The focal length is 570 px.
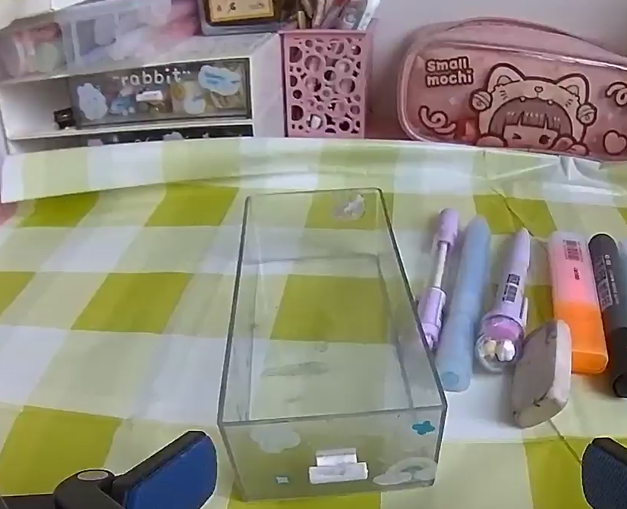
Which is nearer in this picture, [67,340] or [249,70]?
[67,340]

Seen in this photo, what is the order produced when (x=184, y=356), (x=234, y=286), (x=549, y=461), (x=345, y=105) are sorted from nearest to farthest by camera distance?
(x=549, y=461)
(x=184, y=356)
(x=234, y=286)
(x=345, y=105)

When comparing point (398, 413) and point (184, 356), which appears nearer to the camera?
point (398, 413)

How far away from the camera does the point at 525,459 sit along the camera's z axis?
19.4 cm

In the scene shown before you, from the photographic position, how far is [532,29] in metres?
0.407

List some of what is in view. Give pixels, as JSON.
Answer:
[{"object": "empty clear box", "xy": [329, 347]}]

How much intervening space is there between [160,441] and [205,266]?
4.96 inches

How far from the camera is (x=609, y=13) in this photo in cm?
44.0

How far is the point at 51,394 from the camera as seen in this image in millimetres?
241

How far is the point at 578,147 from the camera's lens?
16.77 inches

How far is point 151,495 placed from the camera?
0.104 metres

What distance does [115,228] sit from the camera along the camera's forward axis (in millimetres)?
372

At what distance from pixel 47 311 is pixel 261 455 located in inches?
7.28

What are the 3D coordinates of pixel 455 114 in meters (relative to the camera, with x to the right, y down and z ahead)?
(0.110, -0.113, 0.432)

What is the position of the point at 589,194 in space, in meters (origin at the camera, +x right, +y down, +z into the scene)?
(0.200, -0.048, 0.381)

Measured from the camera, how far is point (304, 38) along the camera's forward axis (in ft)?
1.444

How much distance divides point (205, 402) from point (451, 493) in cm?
10.9

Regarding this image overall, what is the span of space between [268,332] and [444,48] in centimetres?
27.0
